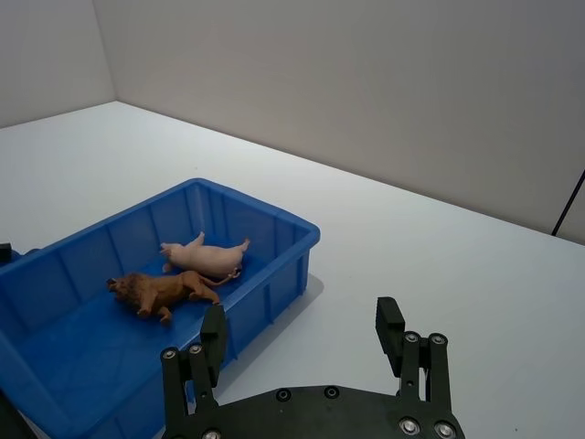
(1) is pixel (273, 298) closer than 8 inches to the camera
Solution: No.
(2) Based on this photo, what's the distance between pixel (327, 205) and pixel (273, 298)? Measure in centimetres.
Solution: Around 22.0 centimetres.
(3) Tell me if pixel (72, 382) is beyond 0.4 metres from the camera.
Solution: No.
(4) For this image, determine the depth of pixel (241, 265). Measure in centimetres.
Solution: Around 37.2 centimetres.
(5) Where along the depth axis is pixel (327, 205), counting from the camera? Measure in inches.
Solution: Around 20.1 inches.
